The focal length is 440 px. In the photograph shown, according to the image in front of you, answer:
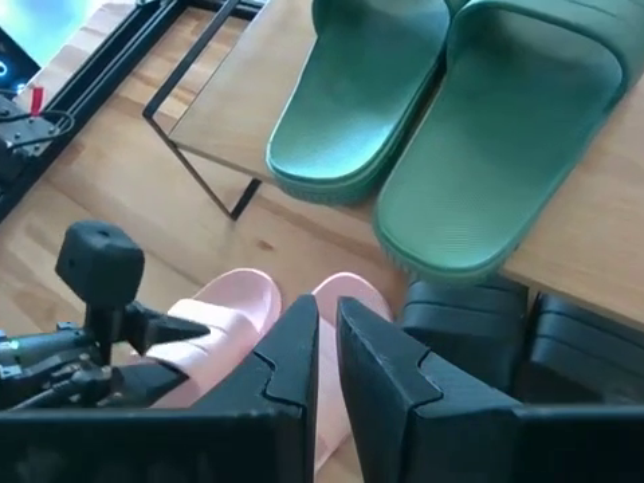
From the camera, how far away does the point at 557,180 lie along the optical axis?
0.780 feet

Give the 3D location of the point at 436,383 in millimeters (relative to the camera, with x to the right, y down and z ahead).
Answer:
(17, 21, 65)

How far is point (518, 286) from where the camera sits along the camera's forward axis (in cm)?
34.2

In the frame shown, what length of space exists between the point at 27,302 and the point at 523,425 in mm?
595

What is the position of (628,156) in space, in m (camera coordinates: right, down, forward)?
(0.174, -0.048, 0.257)

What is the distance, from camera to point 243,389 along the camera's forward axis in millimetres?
62

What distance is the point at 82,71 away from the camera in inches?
24.86

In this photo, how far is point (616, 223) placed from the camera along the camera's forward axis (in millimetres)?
243

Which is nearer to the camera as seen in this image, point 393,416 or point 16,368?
point 393,416

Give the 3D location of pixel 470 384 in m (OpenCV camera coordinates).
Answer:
(0.022, 0.021, 0.066)

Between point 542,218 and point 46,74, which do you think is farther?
point 46,74

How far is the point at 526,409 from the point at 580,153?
0.244 m

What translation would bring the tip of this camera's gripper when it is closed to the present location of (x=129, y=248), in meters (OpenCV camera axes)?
(-0.117, -0.014, 0.141)

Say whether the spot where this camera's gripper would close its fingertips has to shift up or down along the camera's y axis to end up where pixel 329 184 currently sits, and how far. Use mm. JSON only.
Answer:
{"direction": "up", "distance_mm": 52}

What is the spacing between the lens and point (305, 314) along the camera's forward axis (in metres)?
0.092

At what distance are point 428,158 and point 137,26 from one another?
0.598m

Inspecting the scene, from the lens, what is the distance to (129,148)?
56.5cm

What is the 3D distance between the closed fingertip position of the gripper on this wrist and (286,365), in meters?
0.041

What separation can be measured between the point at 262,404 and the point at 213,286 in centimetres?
39.4

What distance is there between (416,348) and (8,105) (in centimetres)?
70.8

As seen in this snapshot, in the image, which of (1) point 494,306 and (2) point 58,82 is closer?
(1) point 494,306

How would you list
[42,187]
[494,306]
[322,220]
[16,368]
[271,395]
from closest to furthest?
[271,395] → [16,368] → [494,306] → [322,220] → [42,187]

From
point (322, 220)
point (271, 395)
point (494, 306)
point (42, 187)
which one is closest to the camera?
point (271, 395)

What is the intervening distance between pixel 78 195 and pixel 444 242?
503 millimetres

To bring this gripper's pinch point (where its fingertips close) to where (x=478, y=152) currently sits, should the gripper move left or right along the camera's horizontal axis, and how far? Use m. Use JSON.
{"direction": "right", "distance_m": 0.085}

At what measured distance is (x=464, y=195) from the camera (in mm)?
244

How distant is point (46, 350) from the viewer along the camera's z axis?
0.241m
